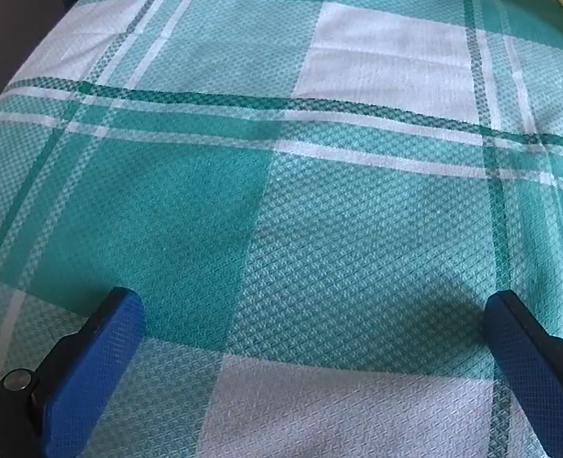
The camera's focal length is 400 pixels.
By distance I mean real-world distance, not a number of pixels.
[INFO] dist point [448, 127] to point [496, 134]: 0.8 in.
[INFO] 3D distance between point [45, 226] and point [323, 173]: 4.1 in.
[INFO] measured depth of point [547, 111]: 5.8 in.
